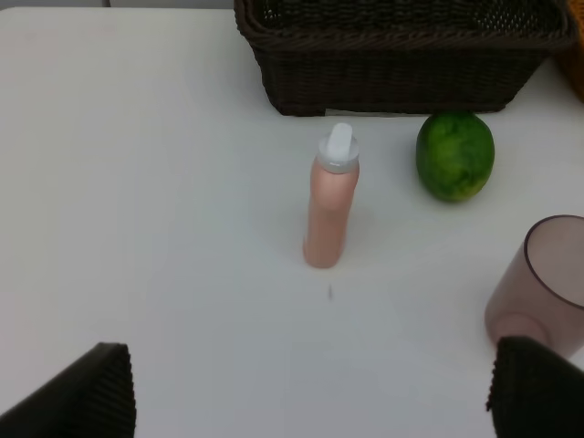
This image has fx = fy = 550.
Operator: Need the left-right offset of the cup at pixel (543, 284) wrt the fingertips. Use a full sentence.
Robot: To be in line with the cup at pixel (543, 284), the fingertips should slide 13.9 centimeters to the right.
Operator: Euclidean distance, fingertips → the dark basket at pixel (392, 64)? Use a full sentence.
Robot: The dark basket at pixel (392, 64) lies roughly 40.1 centimeters from the fingertips.
Operator: The pink bottle at pixel (330, 205) - right of the hand or not?
Robot: Yes
Operator: Robot self-check: advance 51 centimeters in gripper direction; still short of the pink bottle at pixel (330, 205)?
Robot: No
